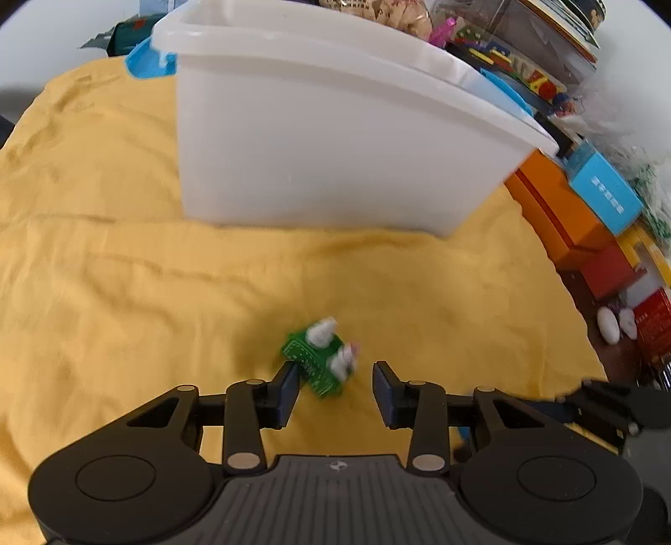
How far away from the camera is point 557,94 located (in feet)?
1.369

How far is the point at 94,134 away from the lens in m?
0.195

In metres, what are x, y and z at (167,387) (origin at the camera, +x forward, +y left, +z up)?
(0.137, 0.084, -0.045)

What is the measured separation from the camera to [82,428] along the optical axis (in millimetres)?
106

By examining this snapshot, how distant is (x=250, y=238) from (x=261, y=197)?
0.027 m

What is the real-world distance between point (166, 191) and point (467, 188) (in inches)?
8.91

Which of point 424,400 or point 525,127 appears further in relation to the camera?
point 525,127

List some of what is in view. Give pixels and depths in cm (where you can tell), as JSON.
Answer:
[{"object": "blue box", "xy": [604, 193]}, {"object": "yellow cloth", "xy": [126, 272], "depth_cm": 15.5}, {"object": "white translucent container", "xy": [336, 146], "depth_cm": 16.0}]

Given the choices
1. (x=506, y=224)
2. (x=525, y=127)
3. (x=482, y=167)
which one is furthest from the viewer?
(x=506, y=224)

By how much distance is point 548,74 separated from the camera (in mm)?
404

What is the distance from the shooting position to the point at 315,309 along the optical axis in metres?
0.189

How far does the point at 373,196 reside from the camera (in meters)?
0.206

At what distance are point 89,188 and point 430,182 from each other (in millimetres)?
257

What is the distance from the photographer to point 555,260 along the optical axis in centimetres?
33.1

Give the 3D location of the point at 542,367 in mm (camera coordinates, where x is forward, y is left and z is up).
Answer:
(226, -180, -60)

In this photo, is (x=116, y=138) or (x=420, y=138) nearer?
(x=420, y=138)

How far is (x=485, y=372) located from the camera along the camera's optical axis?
0.687 feet

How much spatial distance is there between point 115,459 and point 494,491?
0.081 m
